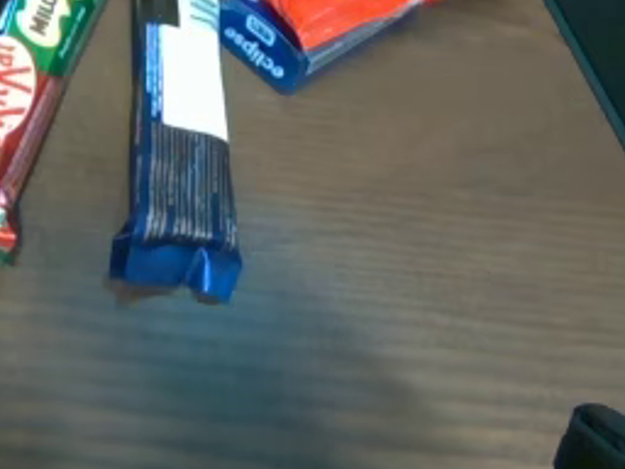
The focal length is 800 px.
Camera-to-point at (x=582, y=45) range?
[1] 34 cm [2] 8 cm [3] 17 cm
1
Looking at this photo, what's the depth of the point at (x=374, y=431)?
[1] 23 cm [2] 12 cm
1
What's the camera depth reading for the point at (x=296, y=8)?
[1] 15 cm [2] 64 cm [3] 39 cm [4] 24 cm
4
Would you say the point at (x=130, y=94) sits under 20 cm away from the camera?
[1] No [2] Yes
1
Find the distance between the point at (x=279, y=352) and the camera.
[1] 23 cm [2] 5 cm [3] 11 cm
1
how far away is the point at (x=218, y=52) from the camera in this shot
[1] 13 cm [2] 7 cm [3] 26 cm
3
